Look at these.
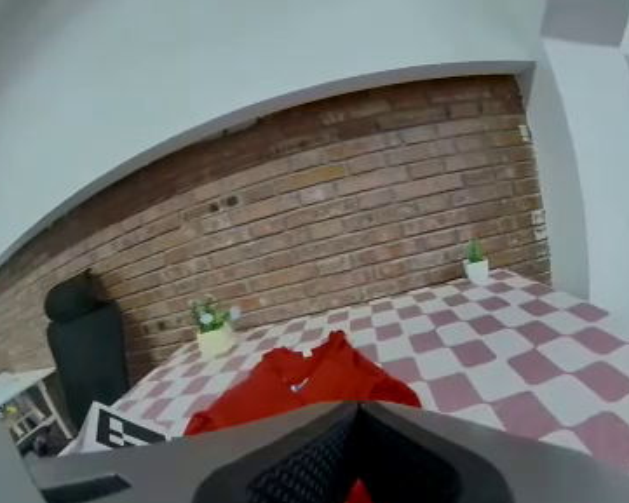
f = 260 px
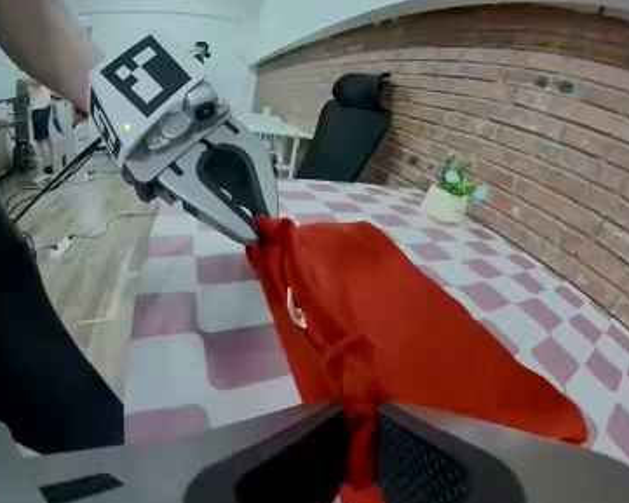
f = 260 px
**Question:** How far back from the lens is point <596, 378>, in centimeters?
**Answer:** 21.0 cm.

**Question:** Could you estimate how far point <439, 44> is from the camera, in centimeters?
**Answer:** 76.8 cm.

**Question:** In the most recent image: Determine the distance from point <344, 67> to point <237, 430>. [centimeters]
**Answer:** 176.1 cm.

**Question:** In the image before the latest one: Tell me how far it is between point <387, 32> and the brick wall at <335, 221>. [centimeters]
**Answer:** 60.3 cm.

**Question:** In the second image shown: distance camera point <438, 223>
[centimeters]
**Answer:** 61.6 cm.

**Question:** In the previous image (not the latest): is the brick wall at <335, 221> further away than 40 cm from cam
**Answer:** Yep.

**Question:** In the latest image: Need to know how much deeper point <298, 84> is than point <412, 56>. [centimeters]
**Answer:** 118.5 cm.

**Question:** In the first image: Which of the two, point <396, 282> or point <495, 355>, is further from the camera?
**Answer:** Point <396, 282>.

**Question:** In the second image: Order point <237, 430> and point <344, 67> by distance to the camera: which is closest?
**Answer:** Point <237, 430>.

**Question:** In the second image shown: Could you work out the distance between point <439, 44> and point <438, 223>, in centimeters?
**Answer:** 72.7 cm.

